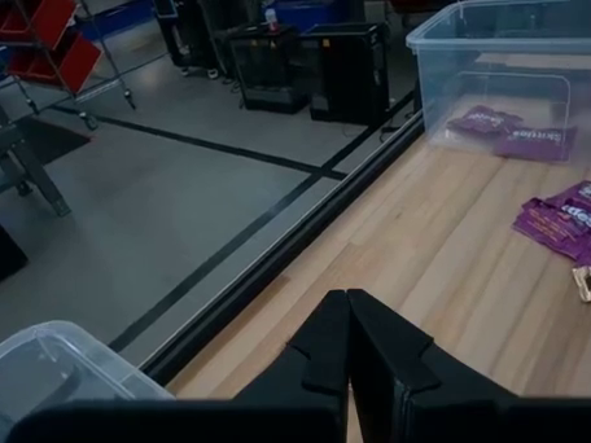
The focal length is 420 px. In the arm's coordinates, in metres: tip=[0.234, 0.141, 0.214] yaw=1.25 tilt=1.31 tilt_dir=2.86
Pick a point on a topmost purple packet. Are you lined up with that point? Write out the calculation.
Topmost purple packet: at (590, 194)
Where the gripper would land, going straight down: below the picture
Gap right in the picture ≈ 0.259 m
Gap up in the picture ≈ 0.297 m
Picture right, in the arm's axes = (cos(yaw), sin(yaw)) = (cos(1.25), sin(1.25)) = (0.315, 0.949)
Picture up, in the arm's axes = (-sin(yaw), cos(yaw)) = (-0.949, 0.315)
Move = gap right · picture right + gap up · picture up = 0.259 · (0.315, 0.949) + 0.297 · (-0.949, 0.315) = (-0.200, 0.339) m
Goal = tip + move = (0.234, 0.141) + (-0.200, 0.339) = (0.034, 0.480) m
Distance to move = √((-0.200)² + 0.339²) = 0.394 m
Lined up (within 0.02 m)? 0.394 ≥ 0.02, so no
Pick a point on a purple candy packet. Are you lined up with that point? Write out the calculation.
Purple candy packet: at (555, 226)
Where the gripper would land, going straight down: below the picture
Gap right in the picture ≈ 0.210 m
Gap up in the picture ≈ 0.264 m
Picture right, in the arm's axes = (cos(yaw), sin(yaw)) = (cos(1.25), sin(1.25)) = (0.315, 0.949)
Picture up, in the arm's axes = (-sin(yaw), cos(yaw)) = (-0.949, 0.315)
Move = gap right · picture right + gap up · picture up = 0.210 · (0.315, 0.949) + 0.264 · (-0.949, 0.315) = (-0.184, 0.282) m
Goal = tip + move = (0.234, 0.141) + (-0.184, 0.282) = (0.050, 0.423) m
Distance to move = √((-0.184)² + 0.282²) = 0.337 m
Lined up (within 0.02 m)? 0.337 ≥ 0.02, so no
